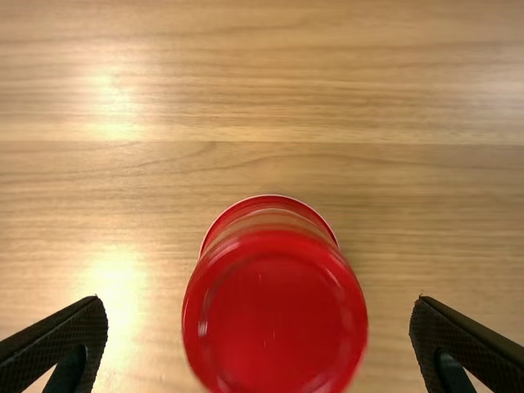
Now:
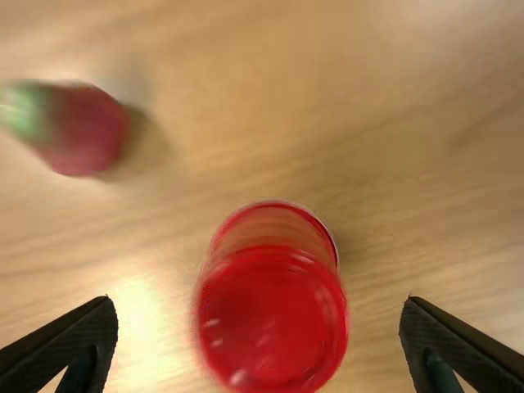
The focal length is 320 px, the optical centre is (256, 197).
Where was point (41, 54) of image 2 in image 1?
[244, 147]
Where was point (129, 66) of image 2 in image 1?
[337, 201]
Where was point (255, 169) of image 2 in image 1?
hidden
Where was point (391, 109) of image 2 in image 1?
out of view
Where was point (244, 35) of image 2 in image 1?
[470, 218]
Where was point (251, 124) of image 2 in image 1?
hidden
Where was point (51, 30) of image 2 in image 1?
[265, 127]
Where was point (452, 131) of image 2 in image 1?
out of view
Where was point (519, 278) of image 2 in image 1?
out of view
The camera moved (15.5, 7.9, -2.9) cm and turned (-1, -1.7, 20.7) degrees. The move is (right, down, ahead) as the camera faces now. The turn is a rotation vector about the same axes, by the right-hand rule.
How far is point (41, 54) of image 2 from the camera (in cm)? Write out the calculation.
In image 1: (244, 147)
Lens distortion: small
With the camera's turn undone = (244, 147) rotated by (1, 1.7, -20.7) degrees = (235, 147)
Parallax in x = 235 - 41 = 194 px
Pixels from centre = 235 - 256 = -21 px
Depth = (focal length * move right - pixels from centre * move ahead) / parallax = (320 * 15.5 - (-21) * (-2.9)) / 194 = (4960 - 60.9) / 194 = 4899.1 / 194 = 25.3 cm
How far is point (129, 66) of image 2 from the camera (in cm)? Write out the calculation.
In image 1: (337, 201)
Lens distortion: small
With the camera's turn undone = (337, 201) rotated by (1, 1.7, -20.7) degrees = (342, 165)
Parallax in x = 342 - 129 = 213 px
Pixels from centre = 342 - 256 = 86 px
Depth = (focal length * move right - pixels from centre * move ahead) / parallax = (320 * 15.5 - 86 * (-2.9)) / 213 = (4960 - (-249.4)) / 213 = 5209.4 / 213 = 24.5 cm
